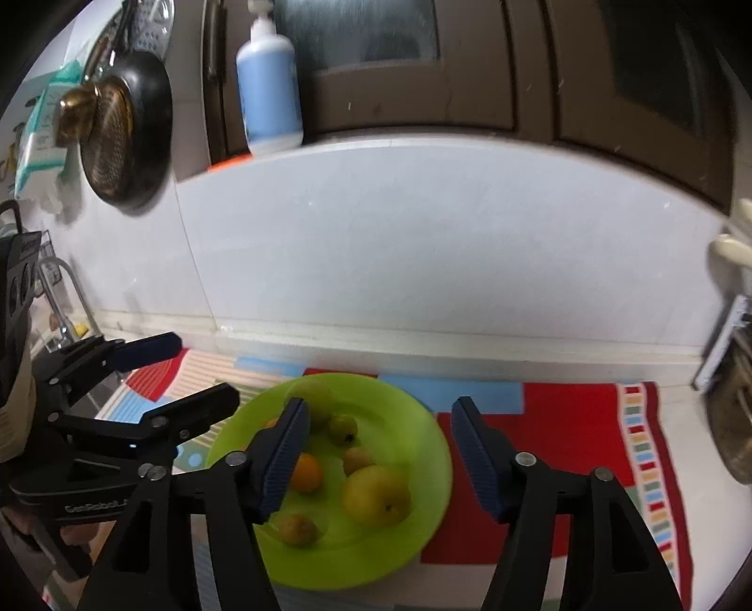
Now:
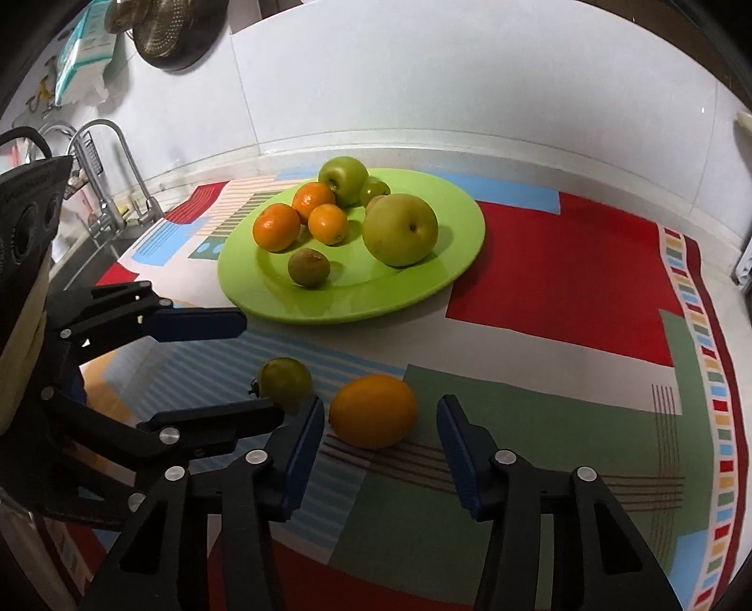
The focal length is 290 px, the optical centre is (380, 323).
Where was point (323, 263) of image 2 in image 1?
[311, 532]
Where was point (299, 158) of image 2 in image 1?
[257, 345]
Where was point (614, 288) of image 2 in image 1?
hidden
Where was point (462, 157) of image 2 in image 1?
[426, 360]
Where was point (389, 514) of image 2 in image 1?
out of view
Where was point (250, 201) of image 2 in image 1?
hidden
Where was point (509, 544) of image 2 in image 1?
on the gripper
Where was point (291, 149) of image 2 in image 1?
[248, 331]
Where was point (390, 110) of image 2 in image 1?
[350, 308]
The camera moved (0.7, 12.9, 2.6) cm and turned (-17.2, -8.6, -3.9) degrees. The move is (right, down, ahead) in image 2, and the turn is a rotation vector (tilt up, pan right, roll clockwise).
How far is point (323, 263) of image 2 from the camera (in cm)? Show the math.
In image 1: (311, 532)
Lens distortion: too large to triangulate
Depth by eye ~ 18.2 cm
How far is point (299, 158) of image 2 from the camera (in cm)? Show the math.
In image 1: (257, 345)
Lens distortion: too large to triangulate
Depth by eye ~ 32.1 cm
